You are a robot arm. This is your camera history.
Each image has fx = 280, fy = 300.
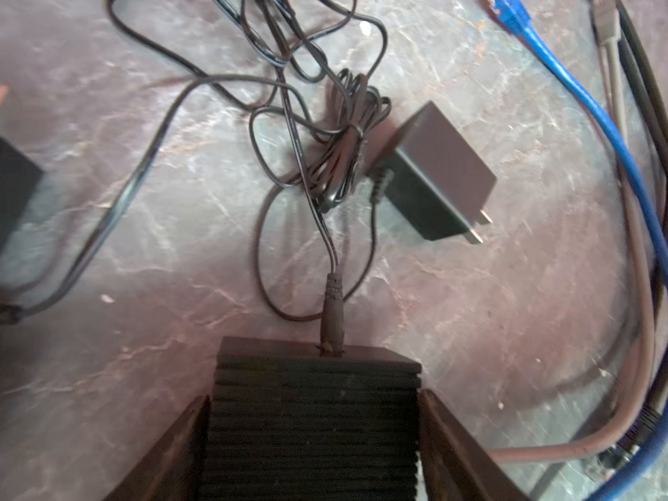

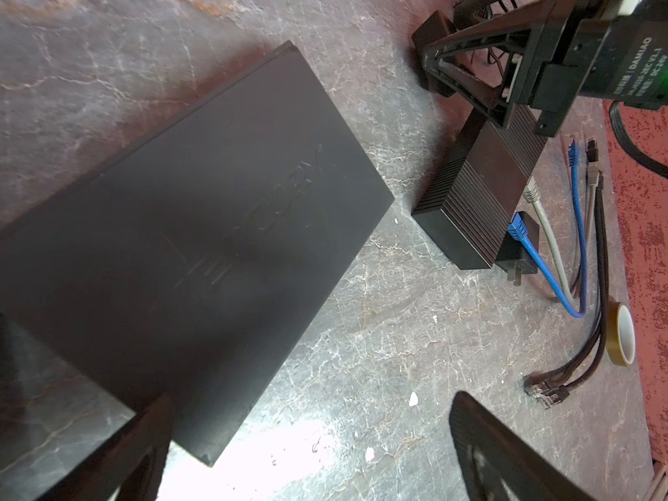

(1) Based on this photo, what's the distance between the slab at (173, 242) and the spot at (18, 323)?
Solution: 49 millimetres
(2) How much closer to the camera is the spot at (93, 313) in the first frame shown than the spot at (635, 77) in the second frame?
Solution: 90 millimetres
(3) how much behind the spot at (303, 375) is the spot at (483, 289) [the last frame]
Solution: 121 millimetres
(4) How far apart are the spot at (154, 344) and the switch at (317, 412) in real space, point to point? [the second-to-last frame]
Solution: 61 millimetres
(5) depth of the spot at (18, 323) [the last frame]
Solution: 77 millimetres
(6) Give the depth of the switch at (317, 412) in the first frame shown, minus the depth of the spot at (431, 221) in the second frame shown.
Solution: -144 millimetres
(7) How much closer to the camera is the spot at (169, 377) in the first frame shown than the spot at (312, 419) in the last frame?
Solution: 65 millimetres
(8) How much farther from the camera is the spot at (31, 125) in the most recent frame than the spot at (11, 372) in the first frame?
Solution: 23 millimetres
